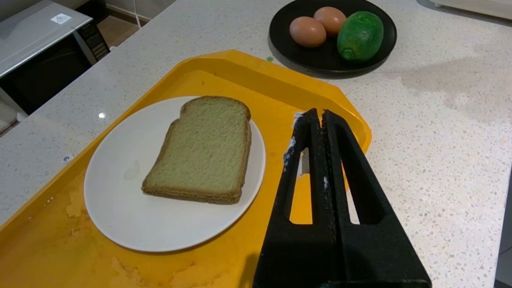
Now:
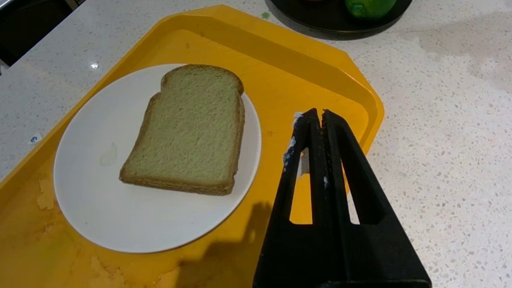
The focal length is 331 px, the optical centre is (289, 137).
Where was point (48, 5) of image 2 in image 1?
[69, 58]
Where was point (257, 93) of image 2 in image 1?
[263, 121]
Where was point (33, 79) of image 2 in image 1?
[68, 109]
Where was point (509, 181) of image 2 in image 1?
[483, 194]
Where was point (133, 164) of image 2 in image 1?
[154, 176]
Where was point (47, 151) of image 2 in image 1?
[78, 168]
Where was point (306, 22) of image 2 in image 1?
[304, 64]
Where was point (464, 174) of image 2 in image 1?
[443, 188]
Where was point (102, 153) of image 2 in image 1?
[126, 169]
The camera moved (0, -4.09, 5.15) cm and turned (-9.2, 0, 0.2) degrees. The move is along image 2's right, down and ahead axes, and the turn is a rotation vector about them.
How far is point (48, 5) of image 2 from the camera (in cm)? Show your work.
Match in image 1: (69, 58)
Lens distortion: small
Without the rotation = (69, 58) rotated by (9.2, 0, -0.2) degrees = (57, 0)
Parallax in x = 57 - 48 = 9 px, too small to triangulate
Estimated depth ≈ 140.2 cm
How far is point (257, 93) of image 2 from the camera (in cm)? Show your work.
Match in image 1: (263, 121)
Lens distortion: small
Without the rotation = (263, 121) rotated by (9.2, 0, -0.2) degrees = (262, 67)
Parallax in y = 67 - 93 = -26 px
Pixels from centre = 67 - 137 = -70 px
Depth = (focal length * move down - pixels from centre * move ahead) / parallax = (331 * (-4.09) - (-70) * 5.15) / (-26) = (-1353.79 - (-360.5)) / (-26) = -993.29 / (-26) = 38.2 cm
